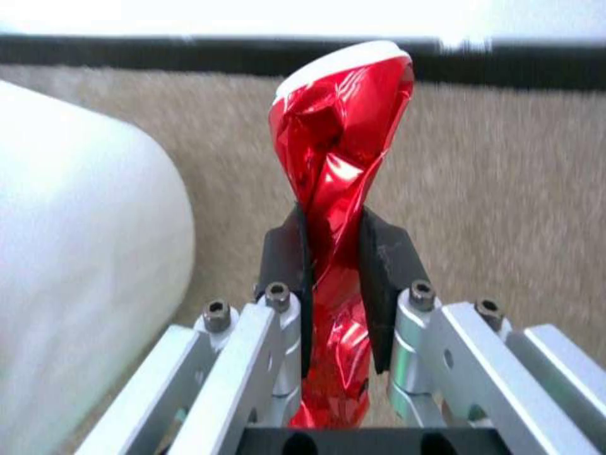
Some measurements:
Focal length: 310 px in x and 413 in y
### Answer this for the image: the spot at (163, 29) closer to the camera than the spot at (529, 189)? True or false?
false

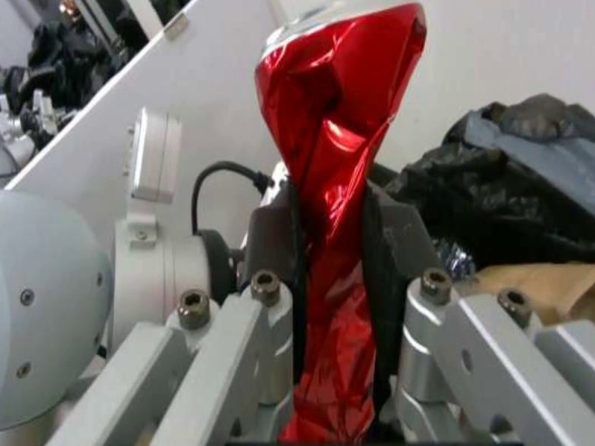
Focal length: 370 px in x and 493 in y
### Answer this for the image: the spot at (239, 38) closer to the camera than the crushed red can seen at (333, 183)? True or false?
false

